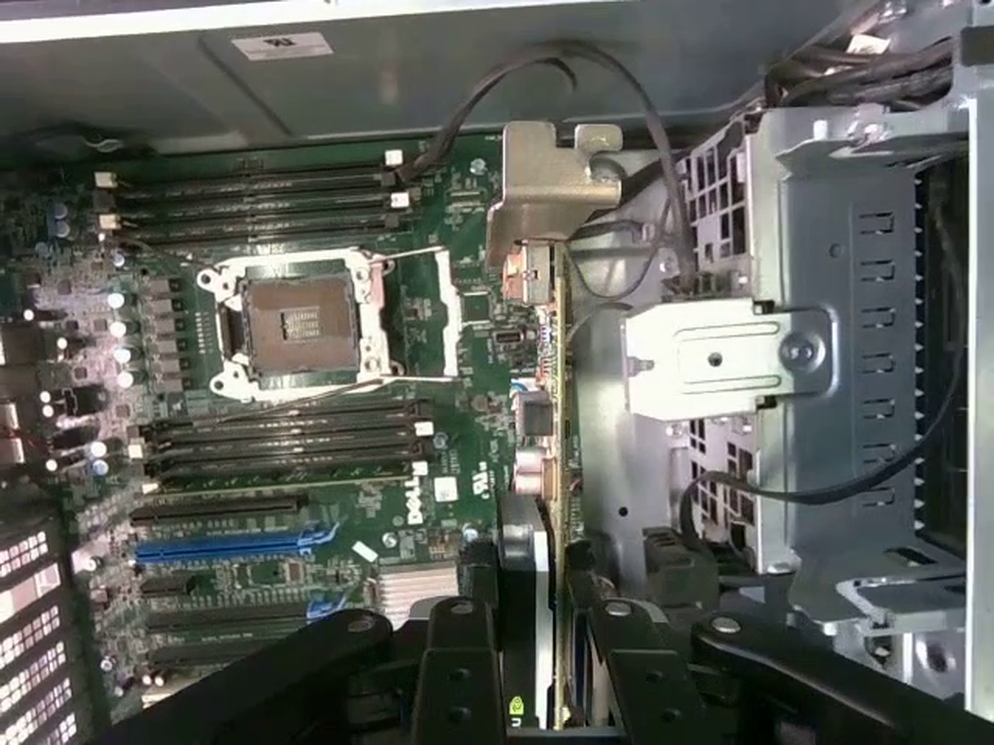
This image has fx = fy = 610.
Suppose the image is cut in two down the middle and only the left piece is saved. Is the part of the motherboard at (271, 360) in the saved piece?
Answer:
yes
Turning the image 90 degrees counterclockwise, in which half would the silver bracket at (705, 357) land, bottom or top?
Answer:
top
